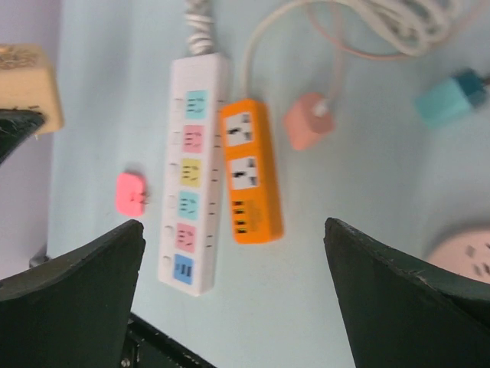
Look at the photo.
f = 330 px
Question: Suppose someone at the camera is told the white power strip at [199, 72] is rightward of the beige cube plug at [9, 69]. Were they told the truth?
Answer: yes

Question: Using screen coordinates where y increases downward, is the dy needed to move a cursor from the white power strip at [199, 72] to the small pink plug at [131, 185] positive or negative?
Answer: positive

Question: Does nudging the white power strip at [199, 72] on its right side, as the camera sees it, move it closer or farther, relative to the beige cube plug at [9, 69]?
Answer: closer

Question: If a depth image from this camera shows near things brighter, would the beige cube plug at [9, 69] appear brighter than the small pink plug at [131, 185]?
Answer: yes

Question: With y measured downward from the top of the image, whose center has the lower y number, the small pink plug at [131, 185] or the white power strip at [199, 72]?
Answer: the white power strip

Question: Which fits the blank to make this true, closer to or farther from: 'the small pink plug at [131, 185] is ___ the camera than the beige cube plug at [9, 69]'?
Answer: farther from

